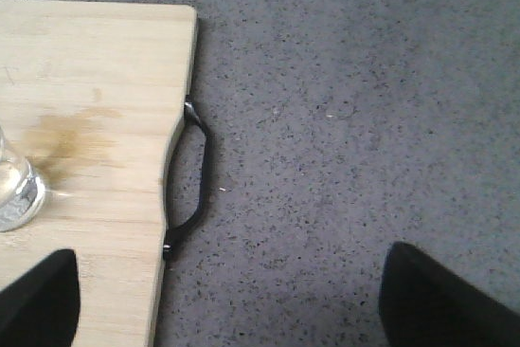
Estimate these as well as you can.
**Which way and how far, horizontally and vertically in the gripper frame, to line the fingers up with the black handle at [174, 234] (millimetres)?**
Left: 35 mm, then down: 69 mm

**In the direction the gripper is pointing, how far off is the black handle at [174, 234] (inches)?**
Around 5.5 in

